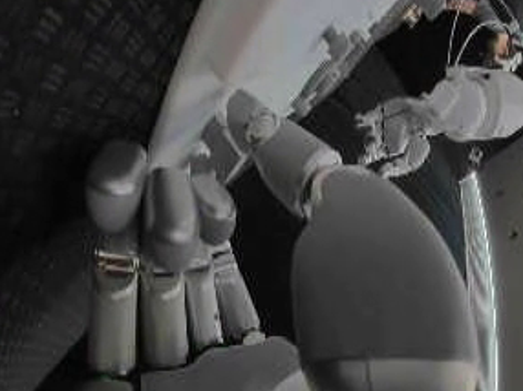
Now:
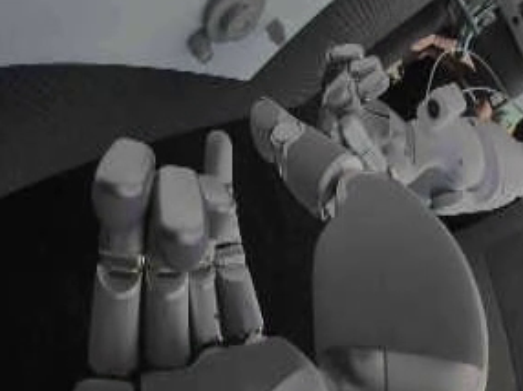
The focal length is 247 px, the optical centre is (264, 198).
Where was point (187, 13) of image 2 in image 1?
[292, 100]
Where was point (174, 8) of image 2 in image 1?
[287, 102]
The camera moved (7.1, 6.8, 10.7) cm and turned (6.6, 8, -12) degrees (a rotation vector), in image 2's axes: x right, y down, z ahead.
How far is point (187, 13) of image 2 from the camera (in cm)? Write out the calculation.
Match in image 1: (292, 100)
Lens distortion: too large to triangulate
Depth by eye ≈ 17.6 cm
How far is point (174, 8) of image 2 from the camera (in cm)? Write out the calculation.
Match in image 1: (287, 102)
Lens distortion: too large to triangulate
Depth by eye ≈ 16.2 cm
